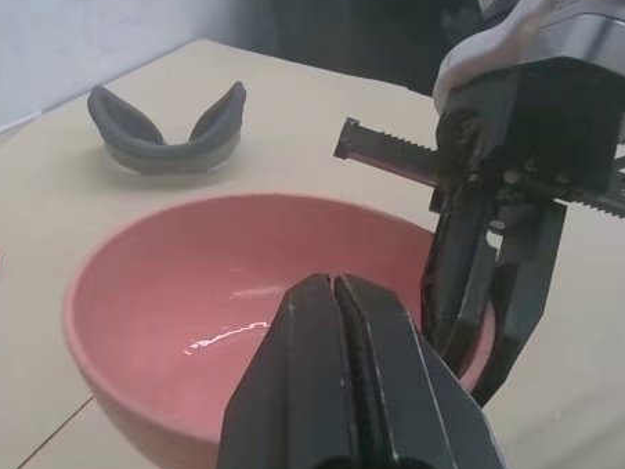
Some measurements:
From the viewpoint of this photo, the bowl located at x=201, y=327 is 0.199 m away.
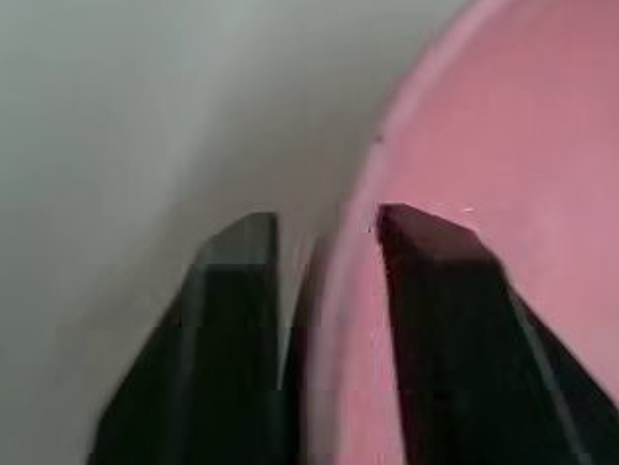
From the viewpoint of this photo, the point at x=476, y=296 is 0.073 m away.
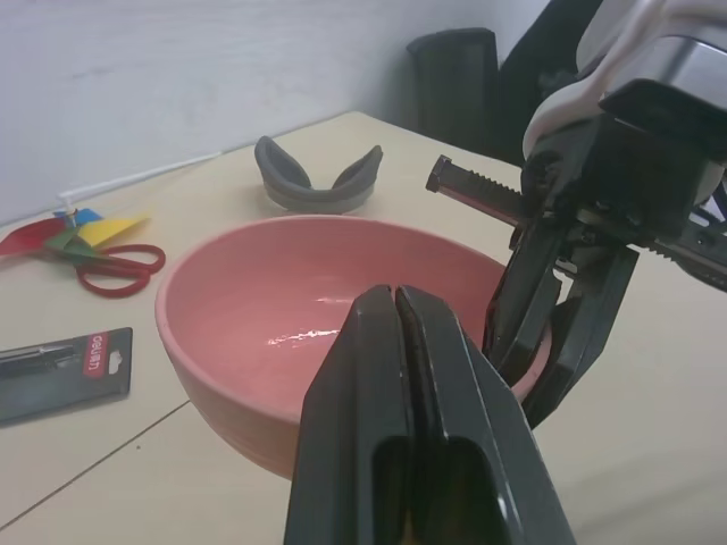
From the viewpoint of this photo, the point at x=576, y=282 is 0.147 m away.
